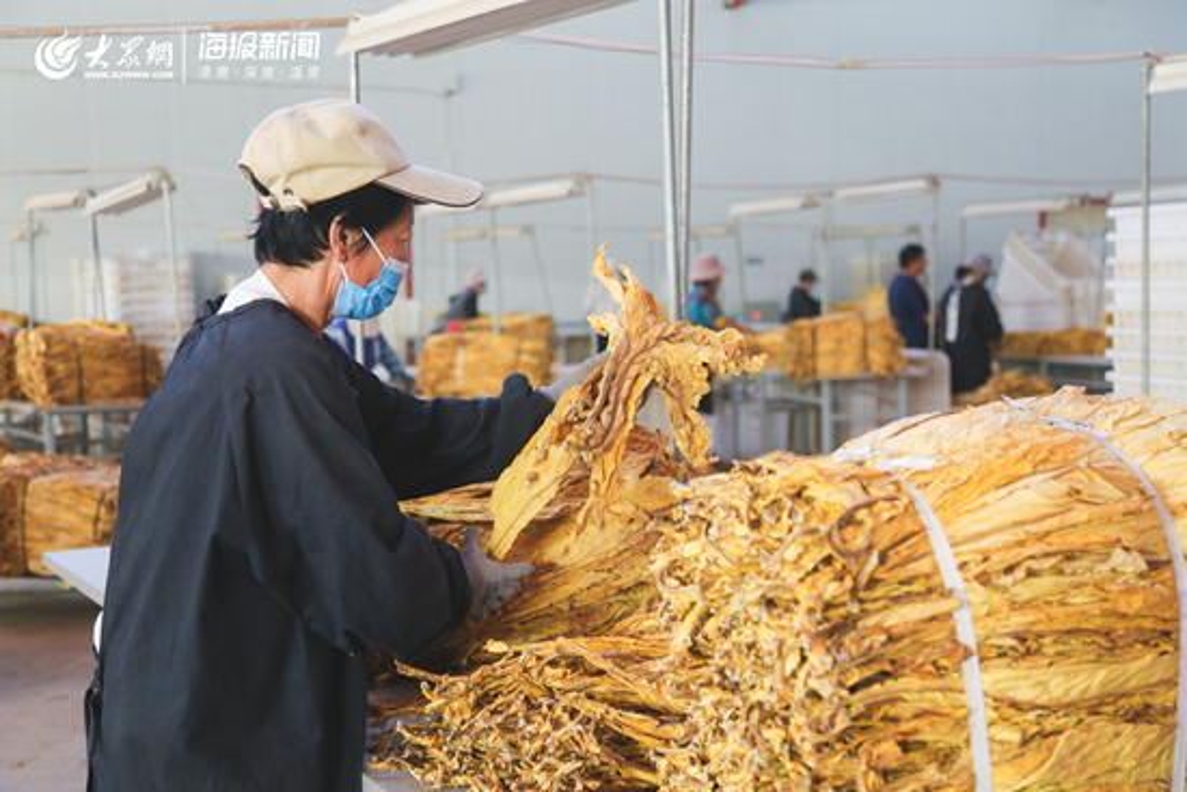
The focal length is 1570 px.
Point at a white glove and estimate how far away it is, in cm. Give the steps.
Pixel: (488, 577)
Endpoints: (471, 525), (499, 607)
Span in the image = √((499 - 471)² + (607 - 525)²) = 87 px
Actual span ≈ 10.0 cm
Depth = focal length × actual span / span in the image = 1570 × 10.0 / 87 = 180.5 cm
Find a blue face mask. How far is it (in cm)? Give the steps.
Pixel: (374, 290)
Endpoints: (335, 316), (406, 262)
Span in the image = √((406 - 335)² + (316 - 262)²) = 89 px
Actual span ≈ 10.6 cm
Depth = focal length × actual span / span in the image = 1570 × 10.6 / 89 = 187.0 cm
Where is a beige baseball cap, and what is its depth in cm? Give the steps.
Pixel: (339, 158)
Endpoints: (244, 145), (480, 184)
Span in the image = √((480 - 244)² + (184 - 145)²) = 239 px
Actual span ≈ 26.7 cm
Depth = focal length × actual span / span in the image = 1570 × 26.7 / 239 = 175.4 cm
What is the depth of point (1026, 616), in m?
1.376
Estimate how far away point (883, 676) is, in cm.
136.6
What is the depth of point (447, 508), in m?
1.992
